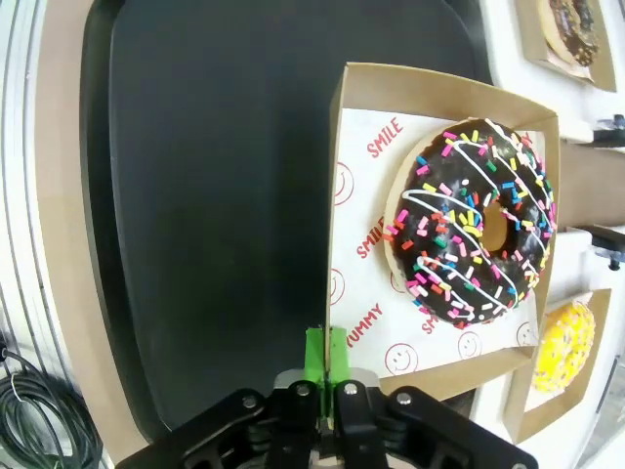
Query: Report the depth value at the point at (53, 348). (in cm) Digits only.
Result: 29.7
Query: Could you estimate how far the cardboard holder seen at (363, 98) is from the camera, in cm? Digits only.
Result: 12.4
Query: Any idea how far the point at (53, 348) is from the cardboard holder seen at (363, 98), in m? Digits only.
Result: 0.387
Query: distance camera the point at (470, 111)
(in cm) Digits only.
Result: 13.3
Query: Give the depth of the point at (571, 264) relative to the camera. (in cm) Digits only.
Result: 28.0
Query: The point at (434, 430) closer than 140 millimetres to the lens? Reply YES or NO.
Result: YES
